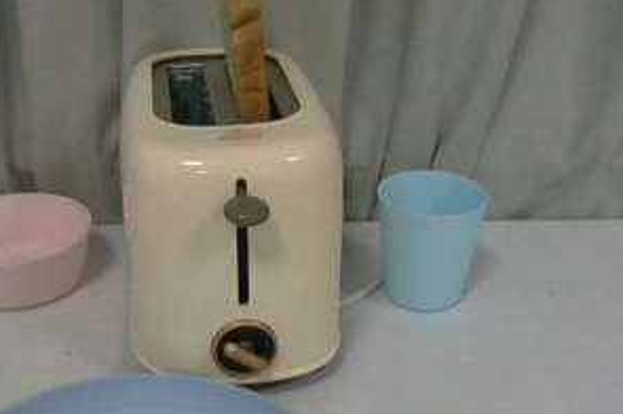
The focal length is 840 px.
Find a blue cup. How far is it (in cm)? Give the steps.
Location: (450, 205)
Edge pixels: (432, 172), (432, 311)
Size in pixels = 311 − 172 = 139 px
Actual size ≈ 10.5 cm
Depth = focal length × actual size ÷ size in pixels = 840 × 10.5 ÷ 139 = 63.5 cm
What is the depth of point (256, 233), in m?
0.474
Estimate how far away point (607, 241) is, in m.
0.704
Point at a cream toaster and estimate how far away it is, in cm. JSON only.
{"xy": [231, 201], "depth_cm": 45.6}
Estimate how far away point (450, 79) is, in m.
0.650
